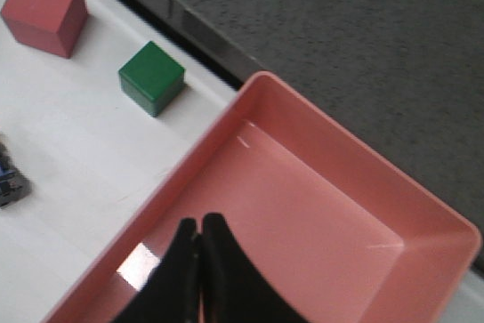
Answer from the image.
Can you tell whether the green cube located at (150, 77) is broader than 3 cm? yep
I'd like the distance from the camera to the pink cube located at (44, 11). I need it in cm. 43 cm
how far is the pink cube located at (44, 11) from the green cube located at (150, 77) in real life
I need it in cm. 12 cm
